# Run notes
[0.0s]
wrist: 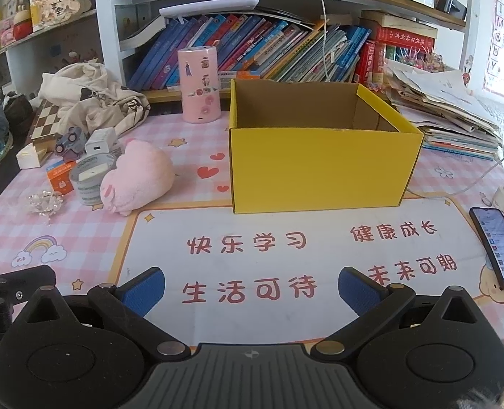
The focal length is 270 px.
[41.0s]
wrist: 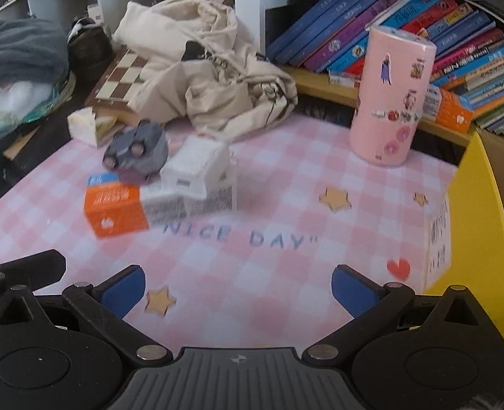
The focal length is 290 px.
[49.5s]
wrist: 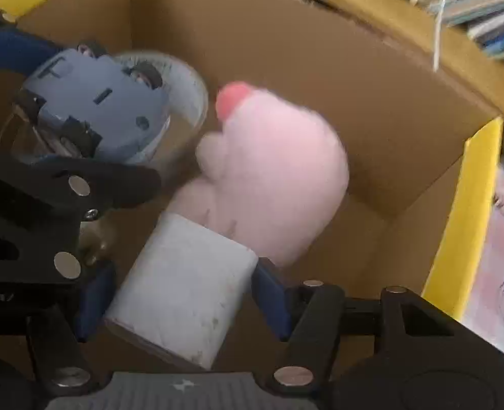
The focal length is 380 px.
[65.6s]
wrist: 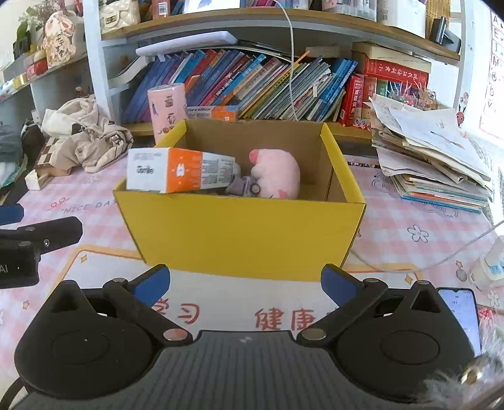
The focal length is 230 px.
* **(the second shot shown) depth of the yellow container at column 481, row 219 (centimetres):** 15.4
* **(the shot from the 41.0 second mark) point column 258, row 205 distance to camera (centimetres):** 30.0
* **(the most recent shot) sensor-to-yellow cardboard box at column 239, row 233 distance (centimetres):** 22.4
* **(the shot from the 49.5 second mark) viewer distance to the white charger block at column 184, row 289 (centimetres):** 12.3
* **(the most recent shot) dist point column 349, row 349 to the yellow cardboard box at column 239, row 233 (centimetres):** 17.9
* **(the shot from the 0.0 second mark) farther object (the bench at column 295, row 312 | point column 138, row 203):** point column 138, row 203
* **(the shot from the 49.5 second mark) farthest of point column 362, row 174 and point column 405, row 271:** point column 362, row 174
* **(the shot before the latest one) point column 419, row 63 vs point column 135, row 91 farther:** point column 419, row 63
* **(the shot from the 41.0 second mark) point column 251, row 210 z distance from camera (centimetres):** 29.5
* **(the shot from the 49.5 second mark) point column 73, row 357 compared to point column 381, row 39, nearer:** point column 73, row 357
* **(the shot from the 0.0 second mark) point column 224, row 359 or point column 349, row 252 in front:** point column 224, row 359
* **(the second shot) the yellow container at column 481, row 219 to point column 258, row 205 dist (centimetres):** 21.0
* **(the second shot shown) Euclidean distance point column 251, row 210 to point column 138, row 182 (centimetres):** 11.4
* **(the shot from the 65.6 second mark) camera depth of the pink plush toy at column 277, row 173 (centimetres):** 32.9
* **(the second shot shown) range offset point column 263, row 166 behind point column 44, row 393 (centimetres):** 31.0
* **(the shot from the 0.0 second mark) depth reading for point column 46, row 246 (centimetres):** 29.8
